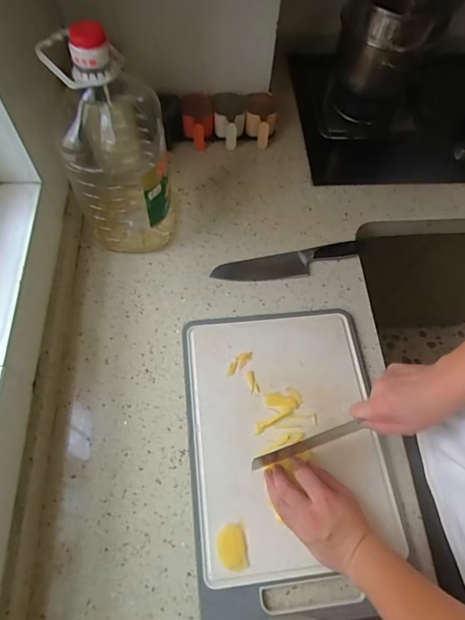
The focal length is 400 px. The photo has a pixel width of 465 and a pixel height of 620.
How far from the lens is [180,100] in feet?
2.745

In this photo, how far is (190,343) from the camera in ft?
2.176

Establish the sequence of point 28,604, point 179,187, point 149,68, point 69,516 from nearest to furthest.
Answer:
point 28,604 < point 69,516 < point 179,187 < point 149,68

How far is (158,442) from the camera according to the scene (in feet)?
1.961

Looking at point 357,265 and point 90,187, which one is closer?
point 90,187

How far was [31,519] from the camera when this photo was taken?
0.517 metres

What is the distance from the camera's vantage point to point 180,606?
0.512m

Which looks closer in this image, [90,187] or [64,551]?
[64,551]

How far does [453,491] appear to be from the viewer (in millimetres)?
501

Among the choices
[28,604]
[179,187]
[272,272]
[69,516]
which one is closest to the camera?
[28,604]

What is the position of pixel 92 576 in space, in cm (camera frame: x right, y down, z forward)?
(-18.1, 34.3, 52.1)

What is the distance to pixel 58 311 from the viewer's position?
64.4 cm

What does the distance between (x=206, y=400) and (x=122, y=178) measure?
1.152ft

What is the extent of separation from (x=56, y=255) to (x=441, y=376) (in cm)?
59.3

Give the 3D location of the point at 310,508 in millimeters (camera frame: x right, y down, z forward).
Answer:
(97, 246, 503)

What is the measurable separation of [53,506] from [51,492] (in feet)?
0.062

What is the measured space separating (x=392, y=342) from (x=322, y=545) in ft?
4.069

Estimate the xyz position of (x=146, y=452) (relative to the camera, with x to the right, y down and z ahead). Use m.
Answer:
(-0.126, 0.208, 0.590)

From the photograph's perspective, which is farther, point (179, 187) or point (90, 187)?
point (179, 187)

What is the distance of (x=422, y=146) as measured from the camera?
949 mm

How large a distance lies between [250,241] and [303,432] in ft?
1.187

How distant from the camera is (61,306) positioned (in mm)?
655

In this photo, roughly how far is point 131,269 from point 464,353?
53.6cm
